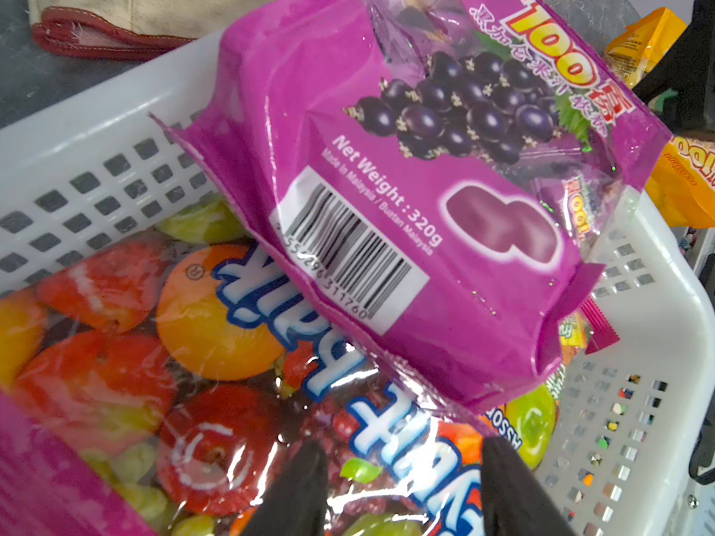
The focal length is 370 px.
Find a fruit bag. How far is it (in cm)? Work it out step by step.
Location: (429, 149)
Opposite edges: (235, 23), (602, 271)
Span in the image = √((602 − 235)² + (271 − 23)²) = 443 px
Actual span ≈ 12.9 cm
Depth = focal length × actual span / span in the image = 370 × 12.9 / 443 = 10.8 cm
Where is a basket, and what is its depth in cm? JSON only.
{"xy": [72, 178], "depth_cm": 11.8}
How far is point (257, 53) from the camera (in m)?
0.102
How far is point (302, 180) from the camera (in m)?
0.105
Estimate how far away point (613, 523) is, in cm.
17.1
